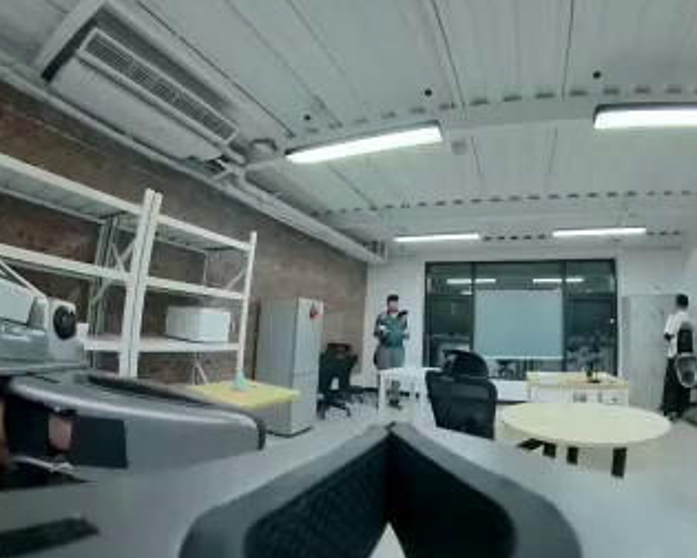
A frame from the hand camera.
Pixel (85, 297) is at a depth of two hundred twenty-five centimetres.
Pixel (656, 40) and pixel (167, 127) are three hundred forty-three centimetres apart.
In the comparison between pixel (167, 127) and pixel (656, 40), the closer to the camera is pixel (656, 40).
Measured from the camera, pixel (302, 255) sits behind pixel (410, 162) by one hundred sixty-two centimetres.
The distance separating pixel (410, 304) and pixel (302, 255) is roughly two hundred forty-six centimetres.
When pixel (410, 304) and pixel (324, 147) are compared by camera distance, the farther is pixel (410, 304).
